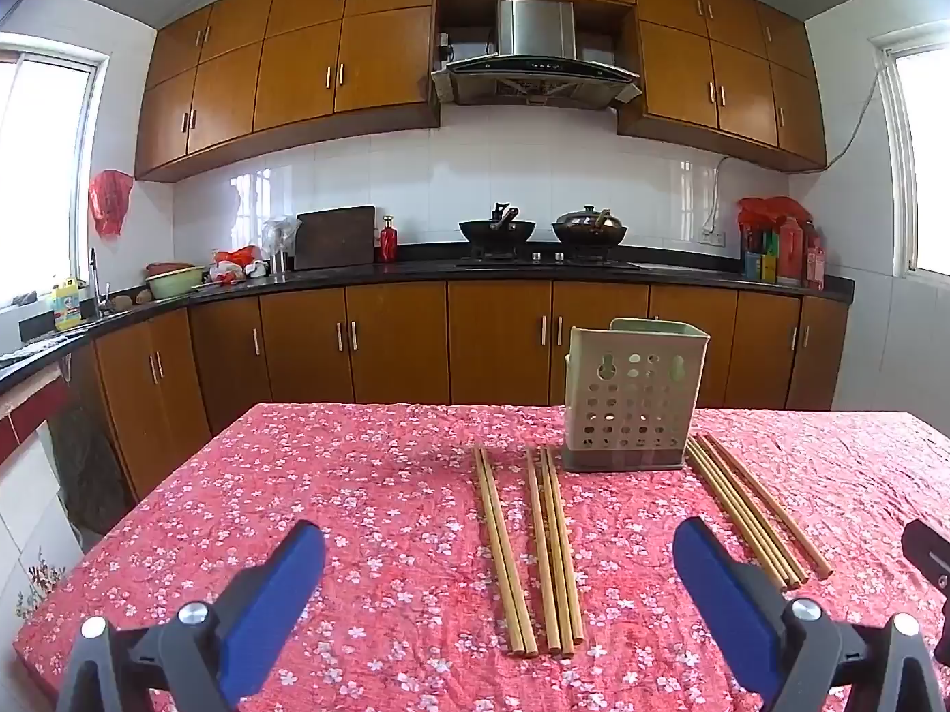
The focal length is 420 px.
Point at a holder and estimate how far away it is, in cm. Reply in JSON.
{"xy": [630, 403], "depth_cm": 38.9}
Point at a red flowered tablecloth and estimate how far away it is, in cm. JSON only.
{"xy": [381, 700], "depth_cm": 17.8}
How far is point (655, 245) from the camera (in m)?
1.972
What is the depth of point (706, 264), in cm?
200.0
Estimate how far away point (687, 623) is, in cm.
22.6
